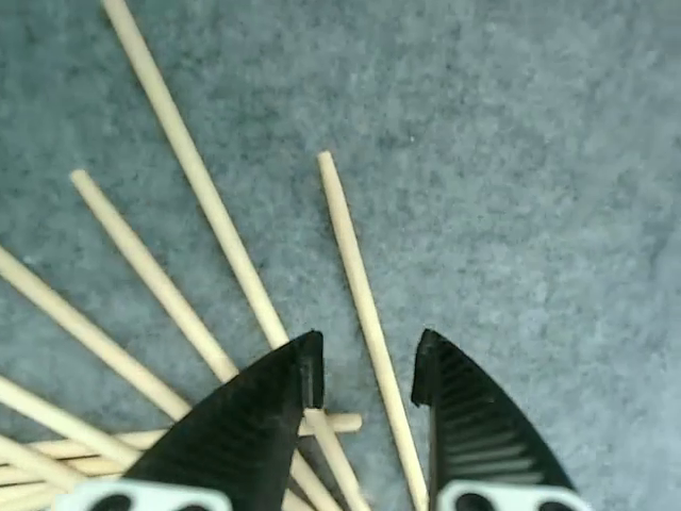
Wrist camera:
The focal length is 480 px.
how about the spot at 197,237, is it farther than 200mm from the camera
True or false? False
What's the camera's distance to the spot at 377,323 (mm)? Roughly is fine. The depth is 151mm.
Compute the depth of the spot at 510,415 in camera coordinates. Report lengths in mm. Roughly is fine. Maybe 95mm.
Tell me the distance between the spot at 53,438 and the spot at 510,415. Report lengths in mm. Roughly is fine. They're about 140mm apart.
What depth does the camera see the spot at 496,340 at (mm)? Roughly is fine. 156mm or so.
